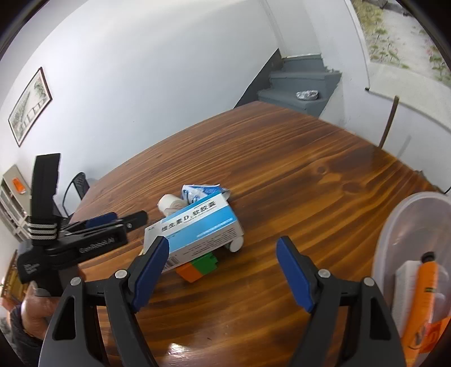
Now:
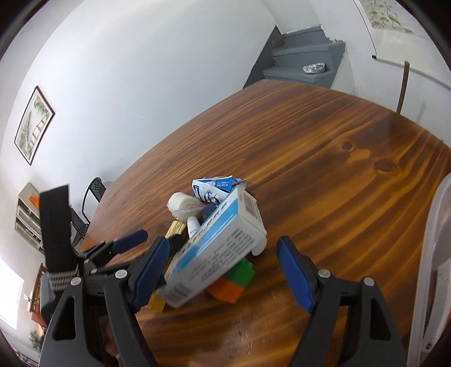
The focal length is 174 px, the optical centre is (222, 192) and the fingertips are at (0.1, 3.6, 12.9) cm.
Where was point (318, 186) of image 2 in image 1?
[292, 200]
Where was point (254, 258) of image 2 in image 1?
[232, 254]
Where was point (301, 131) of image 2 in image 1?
[283, 154]
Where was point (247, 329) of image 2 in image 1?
[224, 314]
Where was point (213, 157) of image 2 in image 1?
[202, 168]
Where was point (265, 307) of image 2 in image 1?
[240, 294]
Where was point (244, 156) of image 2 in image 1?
[230, 170]
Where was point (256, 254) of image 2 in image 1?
[234, 251]
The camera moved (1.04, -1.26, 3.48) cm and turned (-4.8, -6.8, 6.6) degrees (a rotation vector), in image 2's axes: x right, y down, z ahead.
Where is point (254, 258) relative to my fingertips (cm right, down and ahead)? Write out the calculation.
Same point in image 1: (232, 254)
Lens distortion: small
With the camera's turn undone = (232, 254) rotated by (4.8, 6.8, -6.6) degrees = (259, 236)
Shift in y = 236 - 258 = -22 px
Pixels from centre = 236 - 192 = 44 px
Depth = (focal length * move down - pixels from centre * move ahead) / shift = (174 * (-1.26) - 44 * 3.48) / (-22) = (-219.24 - 153.12) / (-22) = -372.36 / (-22) = 16.9 cm
Right of the camera ~ 3.4 cm
Down from the camera ~ 6.8 cm
Offset = (right, down, depth) - fingertips = (3.4, 6.8, 16.9) - (0.1, 3.6, 12.9) = (3.3, 3.2, 4.0) cm
Between the fingers? no
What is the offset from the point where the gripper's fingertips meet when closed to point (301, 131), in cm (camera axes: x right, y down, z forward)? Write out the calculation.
Same point in image 1: (283, 154)
Lens distortion: too large to triangulate
Estimated depth ~ 25.8 cm
Right of the camera ~ 13.3 cm
Down from the camera ~ -10.2 cm
Offset = (right, down, depth) - fingertips = (13.3, -10.2, 25.8) - (0.1, 3.6, 12.9) = (13.2, -13.8, 12.9) cm
Between the fingers? no
